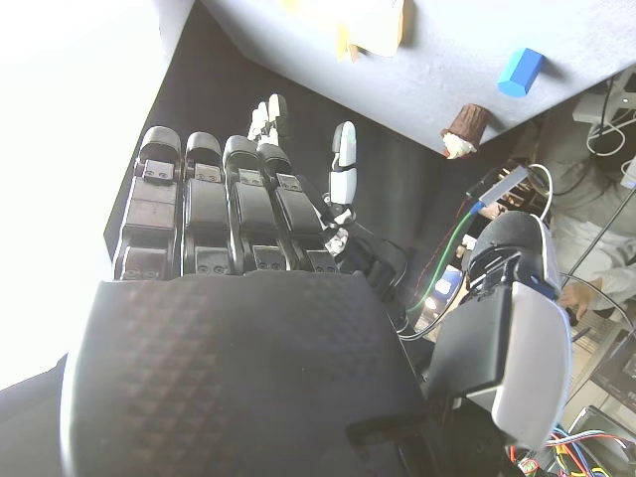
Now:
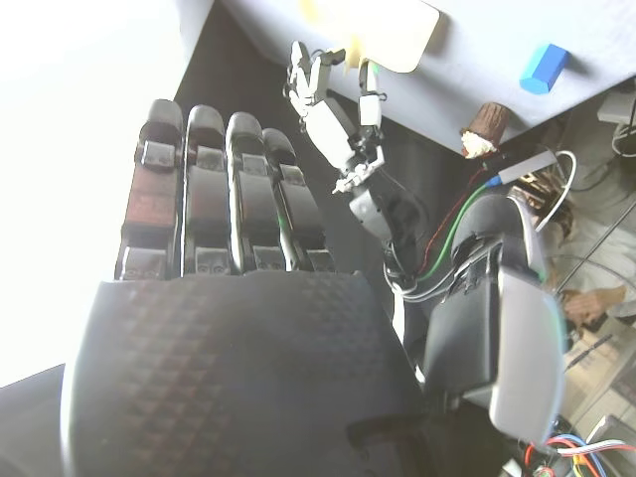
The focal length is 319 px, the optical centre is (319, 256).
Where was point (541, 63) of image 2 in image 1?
[518, 66]
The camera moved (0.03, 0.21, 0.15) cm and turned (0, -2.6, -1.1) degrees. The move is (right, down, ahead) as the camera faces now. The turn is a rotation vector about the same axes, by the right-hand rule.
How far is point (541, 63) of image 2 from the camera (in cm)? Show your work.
Match in image 1: (518, 66)
Lens distortion: too large to triangulate
Estimated depth ≈ 28.8 cm
